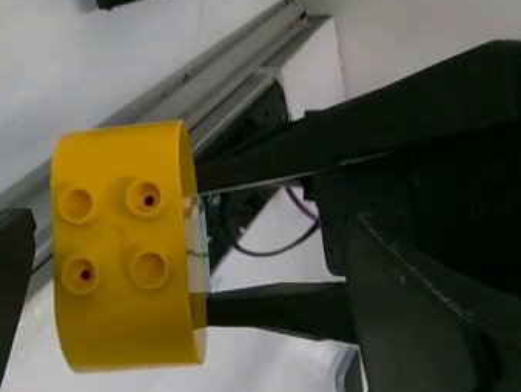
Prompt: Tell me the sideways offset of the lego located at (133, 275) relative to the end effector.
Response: Left 1.2 cm

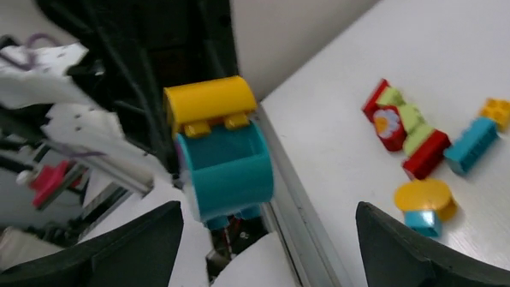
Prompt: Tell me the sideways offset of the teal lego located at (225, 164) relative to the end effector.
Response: Left 1.6 cm

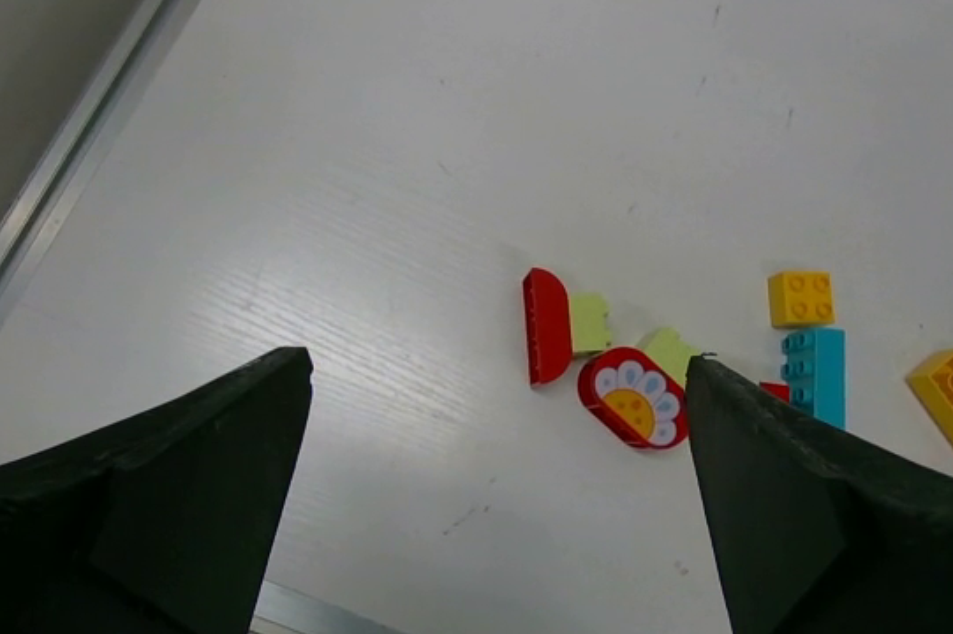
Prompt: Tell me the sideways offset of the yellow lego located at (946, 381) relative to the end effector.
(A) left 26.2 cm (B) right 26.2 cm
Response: B

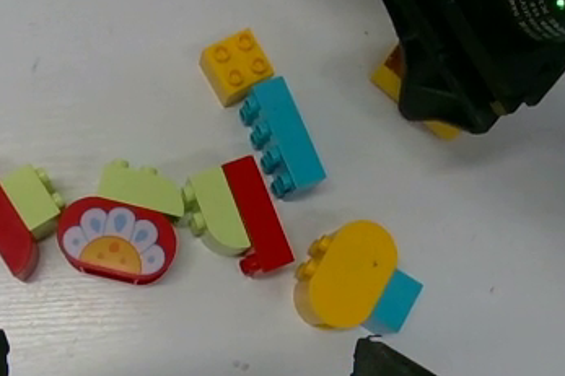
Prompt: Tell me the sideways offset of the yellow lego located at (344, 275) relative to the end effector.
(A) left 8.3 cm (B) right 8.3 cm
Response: B

